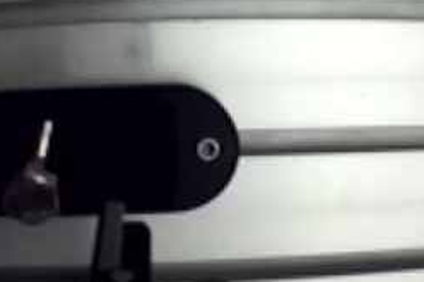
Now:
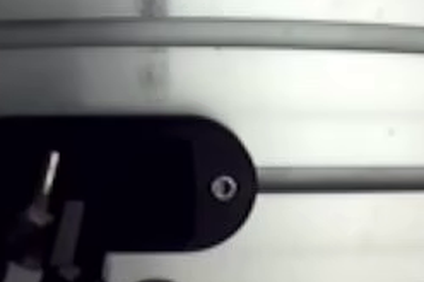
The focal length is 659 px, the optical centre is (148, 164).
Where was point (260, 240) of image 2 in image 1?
[244, 200]
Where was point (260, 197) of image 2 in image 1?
[243, 159]
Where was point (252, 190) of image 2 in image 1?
[234, 153]
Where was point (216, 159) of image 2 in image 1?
[199, 124]
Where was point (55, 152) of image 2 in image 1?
[49, 122]
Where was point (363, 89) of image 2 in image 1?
[336, 55]
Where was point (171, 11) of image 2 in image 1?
out of view
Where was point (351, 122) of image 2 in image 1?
[326, 86]
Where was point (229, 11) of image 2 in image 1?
out of view
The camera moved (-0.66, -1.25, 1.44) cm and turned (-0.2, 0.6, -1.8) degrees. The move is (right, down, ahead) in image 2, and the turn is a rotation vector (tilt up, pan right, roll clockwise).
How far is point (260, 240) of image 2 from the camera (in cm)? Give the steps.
Same point in image 1: (244, 200)
Lens distortion: small
With the camera's turn undone = (244, 200) rotated by (0.2, -0.6, 1.8) degrees = (236, 201)
Parallax in y = 201 - 240 = -39 px
Pixels from centre = 201 - 164 = 37 px
Depth = (focal length * move down - pixels from centre * move ahead) / parallax = (659 * (-1.25) - 37 * 1.44) / (-39) = (-823.75 - 53.28) / (-39) = -877.03 / (-39) = 22.5 cm
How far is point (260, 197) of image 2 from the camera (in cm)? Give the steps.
Same point in image 1: (243, 159)
Lens distortion: small
With the camera's turn undone = (243, 159) rotated by (0.2, -0.6, 1.8) degrees = (236, 160)
Parallax in y = 160 - 197 = -37 px
Pixels from centre = 160 - 164 = -4 px
Depth = (focal length * move down - pixels from centre * move ahead) / parallax = (659 * (-1.25) - (-4) * 1.44) / (-37) = (-823.75 - (-5.76)) / (-37) = -817.99 / (-37) = 22.1 cm
